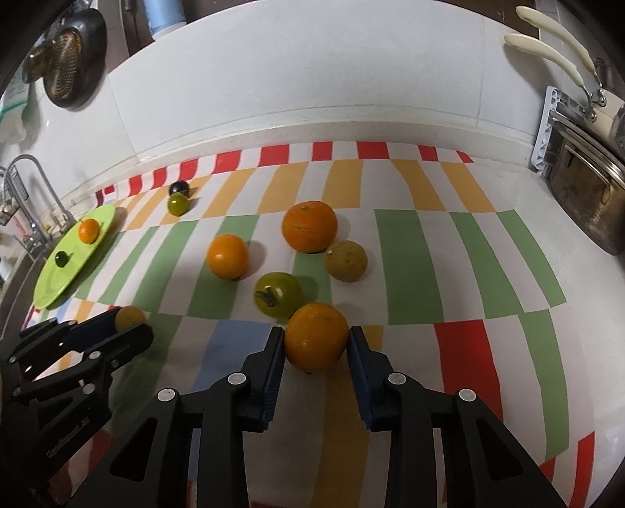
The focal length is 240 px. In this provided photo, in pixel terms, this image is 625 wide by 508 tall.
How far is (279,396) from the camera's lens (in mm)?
118

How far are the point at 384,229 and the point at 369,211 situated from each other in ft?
0.087

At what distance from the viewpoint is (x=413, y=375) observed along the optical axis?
0.117 m

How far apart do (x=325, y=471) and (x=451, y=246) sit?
0.181 metres

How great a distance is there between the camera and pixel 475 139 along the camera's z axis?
0.880 feet

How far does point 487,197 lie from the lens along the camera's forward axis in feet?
0.693

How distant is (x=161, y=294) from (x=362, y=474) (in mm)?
195

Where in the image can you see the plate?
(50, 289)

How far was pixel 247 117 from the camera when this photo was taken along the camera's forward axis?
29.3cm

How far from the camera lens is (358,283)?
162 mm

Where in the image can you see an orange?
(316,336)

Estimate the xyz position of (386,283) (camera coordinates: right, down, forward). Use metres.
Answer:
(0.048, 0.010, 0.160)

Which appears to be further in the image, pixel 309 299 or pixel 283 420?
pixel 309 299

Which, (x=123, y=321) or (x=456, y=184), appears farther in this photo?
(x=456, y=184)

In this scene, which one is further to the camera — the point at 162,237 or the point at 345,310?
the point at 162,237

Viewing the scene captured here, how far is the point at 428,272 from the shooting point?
162mm

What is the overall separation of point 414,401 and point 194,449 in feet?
0.384

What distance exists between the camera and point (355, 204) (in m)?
0.221

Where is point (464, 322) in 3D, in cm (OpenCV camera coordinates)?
(9.6, 3.5, 13.2)
